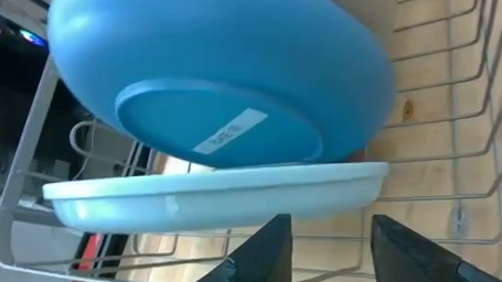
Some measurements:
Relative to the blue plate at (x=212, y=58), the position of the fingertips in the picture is lower.
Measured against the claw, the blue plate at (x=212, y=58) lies left.
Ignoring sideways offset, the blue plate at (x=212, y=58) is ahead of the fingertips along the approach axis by 6 centimeters.
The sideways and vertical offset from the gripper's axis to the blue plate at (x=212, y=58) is 5 centimeters to the left and 5 centimeters up.
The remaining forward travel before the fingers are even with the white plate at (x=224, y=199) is 2 centimeters.
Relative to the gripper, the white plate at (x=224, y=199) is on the left.
